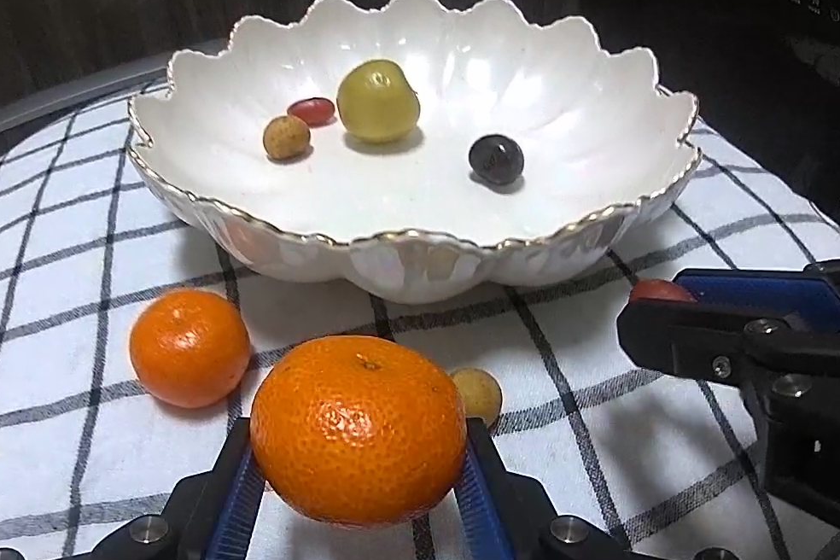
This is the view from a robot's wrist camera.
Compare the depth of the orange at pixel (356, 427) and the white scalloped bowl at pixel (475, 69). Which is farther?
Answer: the white scalloped bowl
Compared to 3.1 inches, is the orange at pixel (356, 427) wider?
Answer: nope
